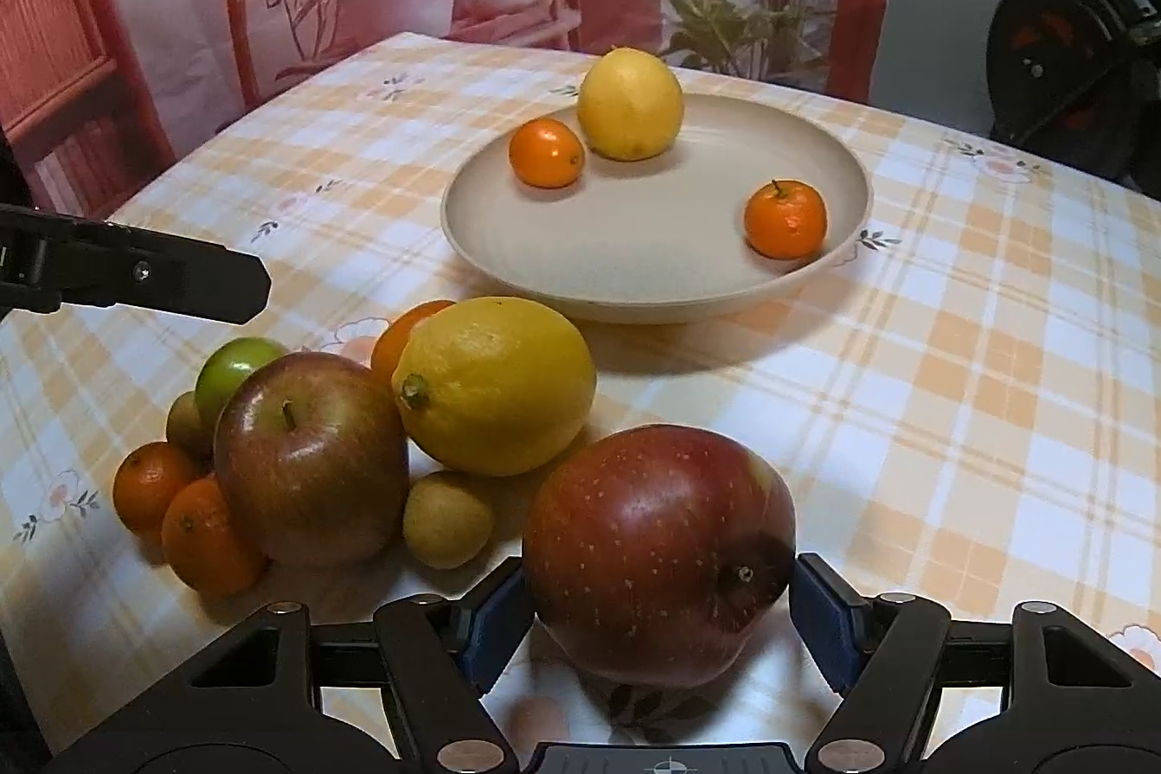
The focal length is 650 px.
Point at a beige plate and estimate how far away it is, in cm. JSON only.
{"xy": [641, 242], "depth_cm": 28.0}
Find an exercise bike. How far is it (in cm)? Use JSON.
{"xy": [1093, 74], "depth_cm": 85.7}
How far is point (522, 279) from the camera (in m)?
0.27
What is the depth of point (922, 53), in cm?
119.4
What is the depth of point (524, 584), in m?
0.12
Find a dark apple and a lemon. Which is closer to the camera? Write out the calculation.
Dark apple: at (660, 535), depth ≈ 11.4 cm
Lemon: at (492, 383), depth ≈ 16.5 cm
Depths: 11.4 < 16.5
Closer: dark apple
